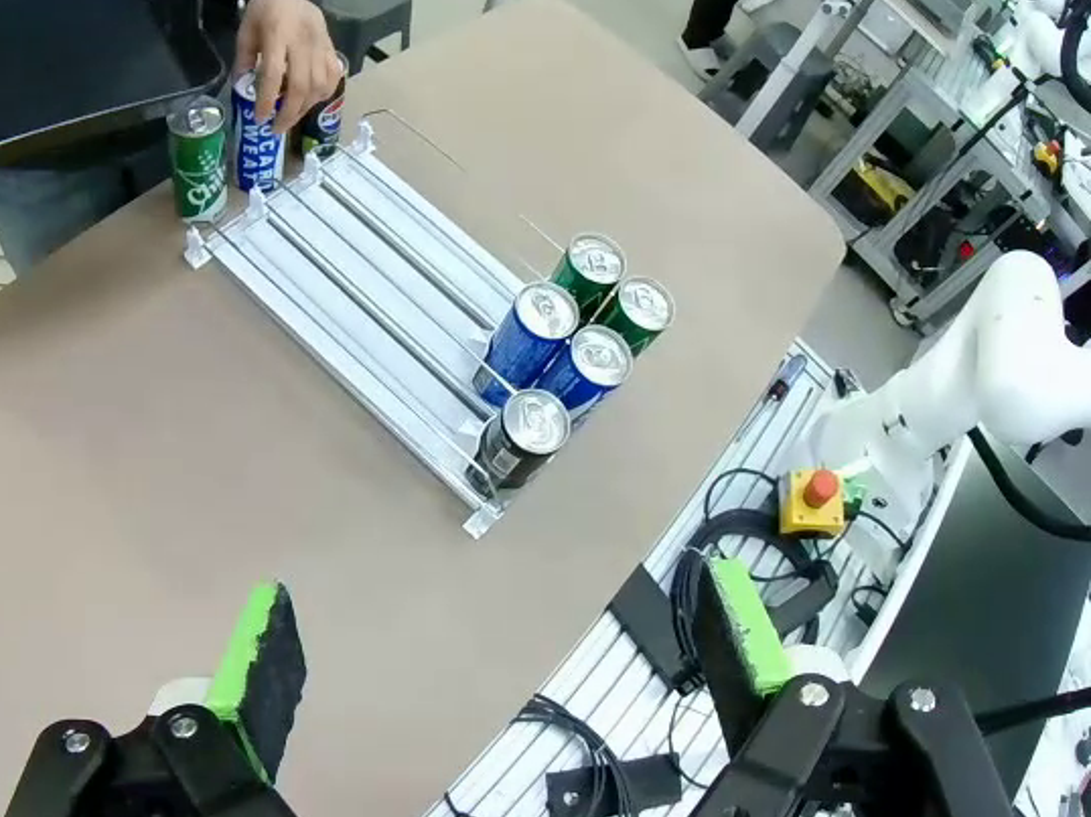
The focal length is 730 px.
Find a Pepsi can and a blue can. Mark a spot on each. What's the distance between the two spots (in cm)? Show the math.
Pepsi can: at (593, 365), depth ≈ 54.9 cm
Blue can: at (534, 331), depth ≈ 54.9 cm
Difference in the image plane ≈ 5.2 cm
Depth difference = 54.9 − 54.9 = 0.0 cm
Total distance = √(difference in the image plane² + depth difference²) = √(5.2² + 0.0²) = 5.2 cm
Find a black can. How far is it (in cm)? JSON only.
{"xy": [317, 132], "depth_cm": 69.8}
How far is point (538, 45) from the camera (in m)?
0.918
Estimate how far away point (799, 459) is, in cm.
92.7
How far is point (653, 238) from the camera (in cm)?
81.3
